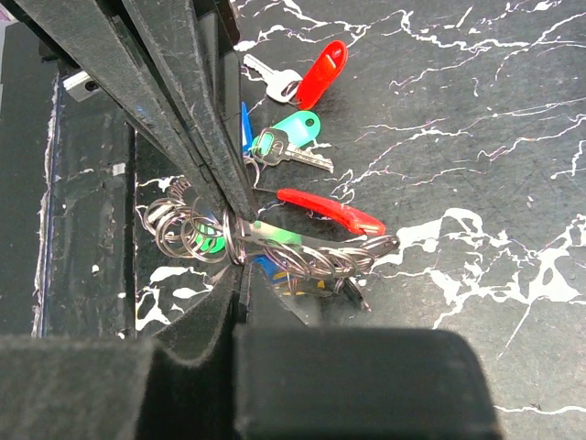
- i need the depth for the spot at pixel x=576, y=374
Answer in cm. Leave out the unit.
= 20.1
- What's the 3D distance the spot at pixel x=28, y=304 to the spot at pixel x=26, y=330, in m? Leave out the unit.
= 0.018
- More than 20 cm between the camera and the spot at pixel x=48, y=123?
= yes
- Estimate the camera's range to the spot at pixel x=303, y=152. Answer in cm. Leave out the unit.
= 25.6
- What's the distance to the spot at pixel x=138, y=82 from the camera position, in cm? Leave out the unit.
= 11.3
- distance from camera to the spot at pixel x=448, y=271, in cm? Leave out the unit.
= 22.5
